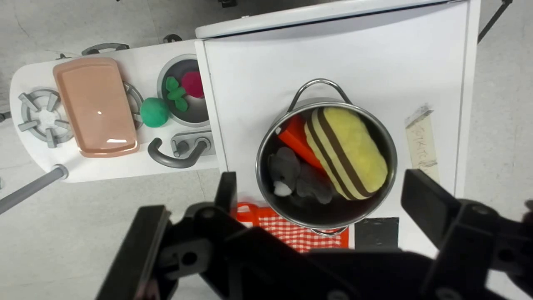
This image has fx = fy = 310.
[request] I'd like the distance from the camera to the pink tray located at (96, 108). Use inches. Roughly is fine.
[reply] I'd estimate 27 inches.
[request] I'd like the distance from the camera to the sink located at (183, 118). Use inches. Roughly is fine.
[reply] I'd estimate 28 inches.
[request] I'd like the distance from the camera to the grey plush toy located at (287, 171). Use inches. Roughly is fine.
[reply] I'd estimate 12 inches.
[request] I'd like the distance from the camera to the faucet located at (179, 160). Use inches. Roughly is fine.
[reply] I'd estimate 23 inches.
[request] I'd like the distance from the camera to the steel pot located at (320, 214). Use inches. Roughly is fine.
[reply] I'd estimate 12 inches.
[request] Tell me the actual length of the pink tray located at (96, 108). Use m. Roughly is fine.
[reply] around 0.22 metres
